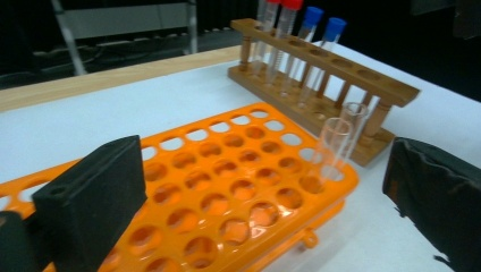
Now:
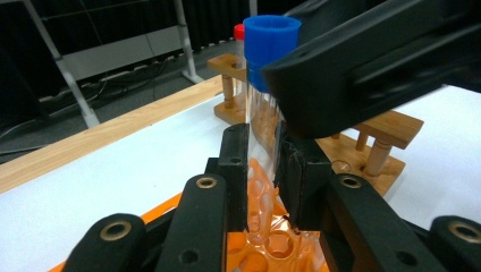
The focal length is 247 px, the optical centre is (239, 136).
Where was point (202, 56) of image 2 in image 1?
[205, 39]
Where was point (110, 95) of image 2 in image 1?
[107, 61]
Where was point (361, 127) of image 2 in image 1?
[368, 87]
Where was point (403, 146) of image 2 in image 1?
[402, 105]
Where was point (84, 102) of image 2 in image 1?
[79, 62]
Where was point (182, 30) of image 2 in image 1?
[190, 8]
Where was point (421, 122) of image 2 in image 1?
[418, 90]
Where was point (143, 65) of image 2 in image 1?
[144, 37]
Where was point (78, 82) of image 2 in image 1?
[77, 41]
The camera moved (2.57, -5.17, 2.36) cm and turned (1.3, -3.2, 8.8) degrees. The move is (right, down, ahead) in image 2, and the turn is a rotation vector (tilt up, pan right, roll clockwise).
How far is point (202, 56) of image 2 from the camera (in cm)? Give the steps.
In image 1: (205, 39)
Lens distortion: small
With the camera's turn undone = (205, 39) rotated by (-1.3, 3.2, -8.8) degrees = (205, 51)
Disparity in y = 51 − 56 = -5 px, too small to triangulate
Depth ≈ 223.2 cm
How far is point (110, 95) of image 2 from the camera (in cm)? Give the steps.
In image 1: (107, 61)
Lens distortion: small
With the camera's turn undone = (107, 61) rotated by (-1.3, 3.2, -8.8) degrees = (116, 88)
Disparity in y = 88 − 95 = -7 px, too small to triangulate
Depth ≈ 172.6 cm
